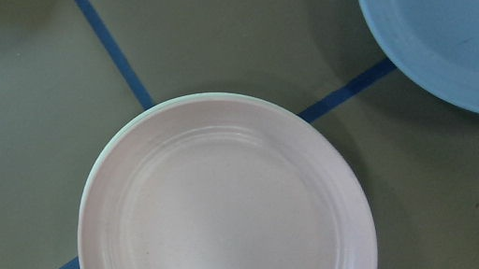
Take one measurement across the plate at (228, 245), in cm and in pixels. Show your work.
Physical size ≈ 20.1 cm
Opposite edges: (79, 233), (374, 233)
Size in the image = 374 - 79 = 295 px
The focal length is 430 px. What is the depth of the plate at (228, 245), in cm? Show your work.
Depth = focal length × physical size / size in the image = 430 × 20.1 / 295 = 29.3 cm
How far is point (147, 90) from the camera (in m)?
0.335
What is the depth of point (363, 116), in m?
0.302
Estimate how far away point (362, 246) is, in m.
0.282
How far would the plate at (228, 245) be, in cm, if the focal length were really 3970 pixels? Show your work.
Depth = focal length × physical size / size in the image = 3970 × 20.1 / 295 = 270.5 cm
